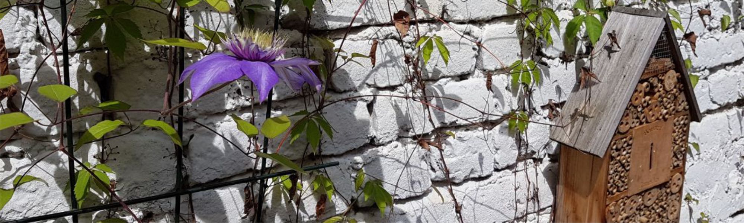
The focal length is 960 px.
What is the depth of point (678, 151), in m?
1.354
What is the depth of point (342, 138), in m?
1.171
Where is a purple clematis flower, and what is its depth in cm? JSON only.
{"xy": [251, 65], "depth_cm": 88.6}
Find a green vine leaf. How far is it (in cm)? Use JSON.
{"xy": [178, 43], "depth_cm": 91.6}
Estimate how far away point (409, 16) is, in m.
1.181
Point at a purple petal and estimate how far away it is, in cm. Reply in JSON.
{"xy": [211, 73], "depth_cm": 86.9}
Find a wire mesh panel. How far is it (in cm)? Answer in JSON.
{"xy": [659, 57], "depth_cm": 125.2}
